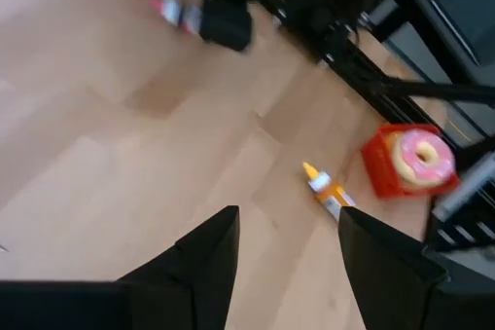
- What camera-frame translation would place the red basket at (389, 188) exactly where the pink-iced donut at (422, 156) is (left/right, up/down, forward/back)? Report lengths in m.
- 0.040 m right / 0.047 m up / 0.020 m back.
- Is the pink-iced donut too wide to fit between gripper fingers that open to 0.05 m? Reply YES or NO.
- YES.
